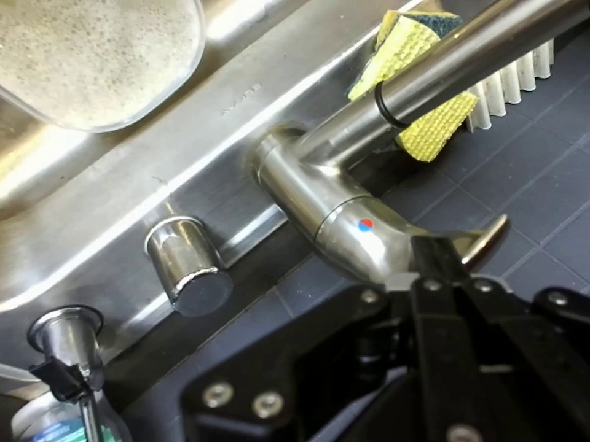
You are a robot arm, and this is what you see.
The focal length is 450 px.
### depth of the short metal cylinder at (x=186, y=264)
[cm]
30.3 cm.

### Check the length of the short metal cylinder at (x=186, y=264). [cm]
My estimate is 7.9 cm.

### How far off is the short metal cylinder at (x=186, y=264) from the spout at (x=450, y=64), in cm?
Around 20.8 cm, point to point.

